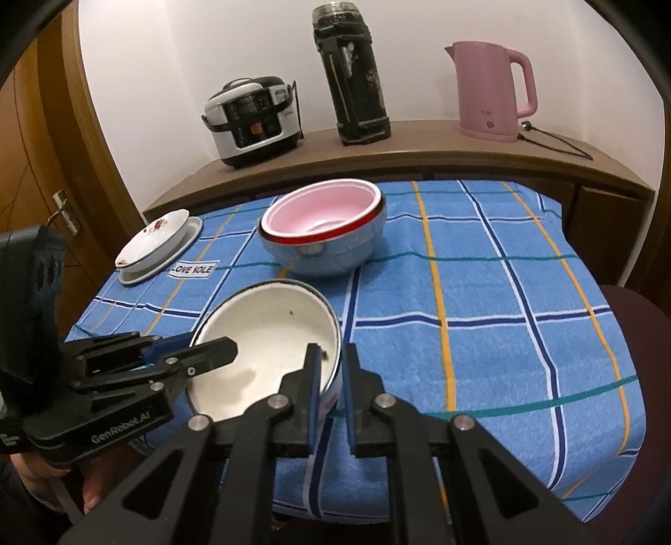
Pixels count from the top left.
1. Is point (290, 328) at a shallower depth than point (417, 271)? (yes/no)
Yes.
2. Which is the far one, point (450, 106) or point (147, 284)?
point (450, 106)
3. From the camera's point of view, is point (183, 242) or point (406, 208) farther away?
point (183, 242)
4. Checking: how far is point (442, 263) from my camera right now (cm)? Digits only.
23.1
5. Please determine how far apart point (417, 271) and point (406, 208) are. In cm, please. Digits only.
11.9
6. Determine the distance from point (183, 242) to point (450, 106). In cm, please. Digits only.
79.4
